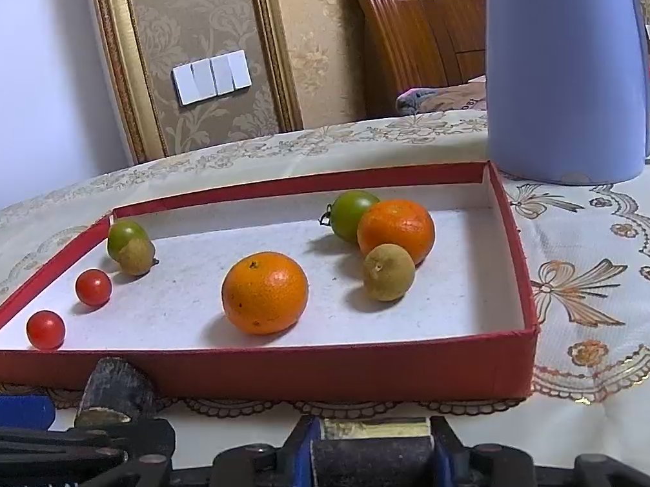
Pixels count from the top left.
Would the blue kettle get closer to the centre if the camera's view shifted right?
yes

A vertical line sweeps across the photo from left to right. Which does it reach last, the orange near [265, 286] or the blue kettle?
the blue kettle

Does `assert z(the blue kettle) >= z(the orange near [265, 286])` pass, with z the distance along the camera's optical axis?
yes

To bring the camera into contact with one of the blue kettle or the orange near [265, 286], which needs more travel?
the blue kettle

